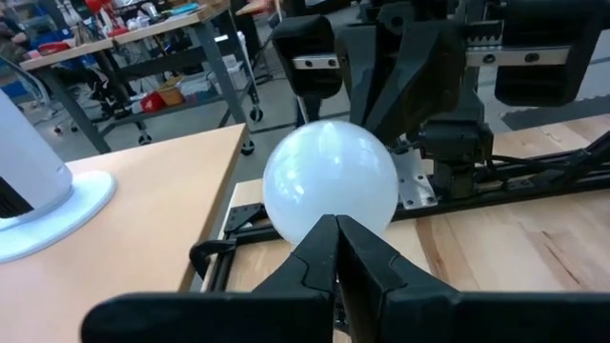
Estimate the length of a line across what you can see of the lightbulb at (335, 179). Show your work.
Real size ≈ 5.9 cm
Edges: (264, 188), (396, 172)
Apparent size = √((396 − 264)² + (188 − 172)²) = 133 px
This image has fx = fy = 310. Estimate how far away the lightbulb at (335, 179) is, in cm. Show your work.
Distance from the camera = focal length × real size / apparent size = 310 × 5.9 / 133 = 13.8 cm
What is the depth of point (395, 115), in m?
0.161
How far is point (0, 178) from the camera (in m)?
0.606
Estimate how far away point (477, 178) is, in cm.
46.4
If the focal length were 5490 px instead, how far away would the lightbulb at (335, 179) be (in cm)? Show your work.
Distance from the camera = focal length × real size / apparent size = 5490 × 5.9 / 133 = 243.5 cm
